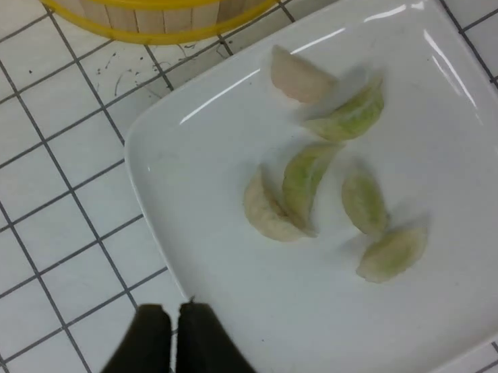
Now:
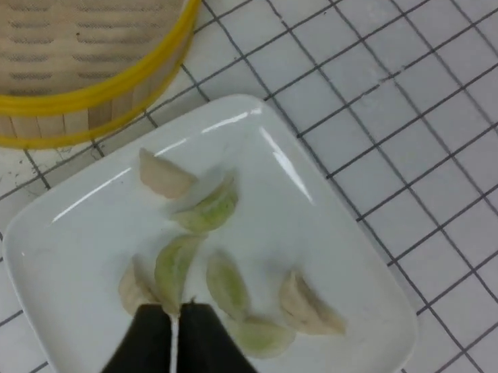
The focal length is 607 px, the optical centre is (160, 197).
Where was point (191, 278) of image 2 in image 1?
[323, 191]
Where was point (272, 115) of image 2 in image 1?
[432, 8]
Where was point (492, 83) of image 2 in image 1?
out of view
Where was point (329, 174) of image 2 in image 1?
[493, 77]
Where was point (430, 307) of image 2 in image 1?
out of view
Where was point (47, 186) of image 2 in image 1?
[169, 86]
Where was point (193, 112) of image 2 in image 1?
[337, 4]
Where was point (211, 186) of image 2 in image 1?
[353, 89]
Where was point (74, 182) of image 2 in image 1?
[199, 82]
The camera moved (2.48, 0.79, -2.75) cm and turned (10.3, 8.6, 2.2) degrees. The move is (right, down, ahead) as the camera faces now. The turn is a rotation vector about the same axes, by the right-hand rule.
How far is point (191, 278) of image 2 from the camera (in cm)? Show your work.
Match in image 1: (323, 191)
Lens distortion: small
With the camera's turn undone = (323, 191) rotated by (-10.3, -8.6, -2.2) degrees = (231, 295)
Shift in x = 231 - 191 = 40 px
Pixels from centre = 231 - 160 = 71 px
Depth = (focal length * move right - pixels from centre * move ahead) / shift = (607 * 2.48 - 71 * (-2.75)) / 40 = (1505.36 - (-195.25)) / 40 = 1700.61 / 40 = 42.5 cm
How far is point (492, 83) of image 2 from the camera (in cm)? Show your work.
Match in image 1: out of view, so can't triangulate
Depth ≈ 51.3 cm
